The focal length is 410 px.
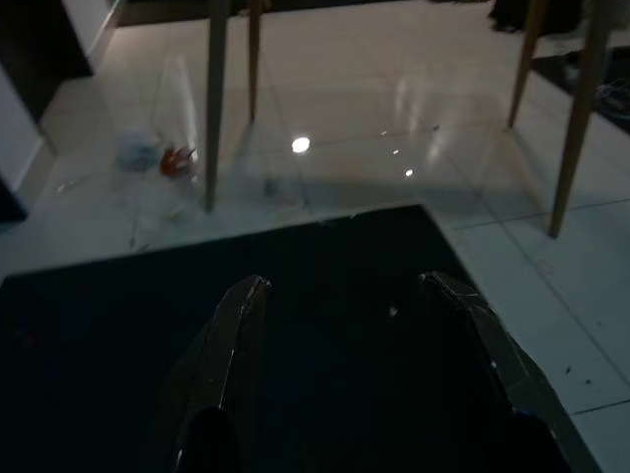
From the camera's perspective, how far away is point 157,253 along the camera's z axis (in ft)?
3.586

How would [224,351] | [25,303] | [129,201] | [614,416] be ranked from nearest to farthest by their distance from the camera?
[224,351]
[614,416]
[25,303]
[129,201]

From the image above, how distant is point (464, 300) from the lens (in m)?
0.094

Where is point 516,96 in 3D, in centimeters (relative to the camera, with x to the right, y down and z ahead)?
(71.8, -50.1, 143.5)

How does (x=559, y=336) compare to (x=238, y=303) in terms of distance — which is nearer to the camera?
(x=238, y=303)

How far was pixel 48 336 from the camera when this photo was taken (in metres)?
0.925

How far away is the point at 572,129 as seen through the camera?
98.6 centimetres

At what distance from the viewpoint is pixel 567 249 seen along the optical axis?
110.6 cm

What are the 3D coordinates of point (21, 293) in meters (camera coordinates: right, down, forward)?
(-0.726, 0.141, 1.004)

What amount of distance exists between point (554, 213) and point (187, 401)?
1.252m

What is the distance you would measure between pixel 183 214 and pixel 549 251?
1041 millimetres

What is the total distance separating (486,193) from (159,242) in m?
0.991

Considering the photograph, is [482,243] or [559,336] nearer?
[559,336]

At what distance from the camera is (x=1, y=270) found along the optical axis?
106.0cm

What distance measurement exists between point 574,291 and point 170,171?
1229 mm

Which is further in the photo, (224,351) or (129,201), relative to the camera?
(129,201)

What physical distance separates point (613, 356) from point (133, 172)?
1428 millimetres

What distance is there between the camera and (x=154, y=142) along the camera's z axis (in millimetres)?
1397

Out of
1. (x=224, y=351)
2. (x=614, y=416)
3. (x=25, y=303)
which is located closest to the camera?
(x=224, y=351)

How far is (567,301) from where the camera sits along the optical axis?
0.991 meters

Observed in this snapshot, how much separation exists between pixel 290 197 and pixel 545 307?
755 mm

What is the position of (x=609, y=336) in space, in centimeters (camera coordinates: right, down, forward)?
(68.2, 23.1, 92.9)

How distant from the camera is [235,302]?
0.290ft
